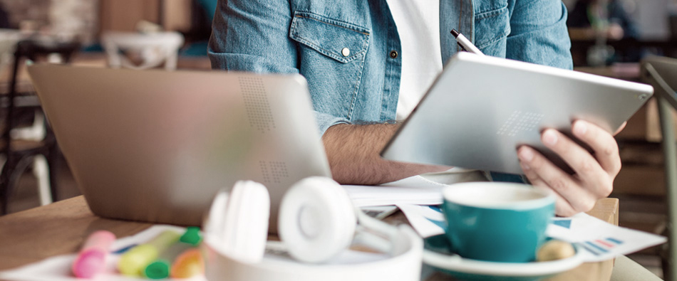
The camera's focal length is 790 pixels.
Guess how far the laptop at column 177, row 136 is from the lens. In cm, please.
Relative to the camera, the laptop at column 177, row 136 sits at a depth of 86.4 cm.

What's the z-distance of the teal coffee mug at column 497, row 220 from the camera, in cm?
The distance from the camera to the teal coffee mug at column 497, row 220 is 71.5 cm.

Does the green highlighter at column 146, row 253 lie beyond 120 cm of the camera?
No

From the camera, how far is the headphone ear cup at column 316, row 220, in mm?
The distance from the camera to the headphone ear cup at column 316, row 220 is 679 mm.

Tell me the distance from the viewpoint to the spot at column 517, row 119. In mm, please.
The range from the camera to the spot at column 517, row 119 is 933 mm.

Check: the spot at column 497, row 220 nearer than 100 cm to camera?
Yes

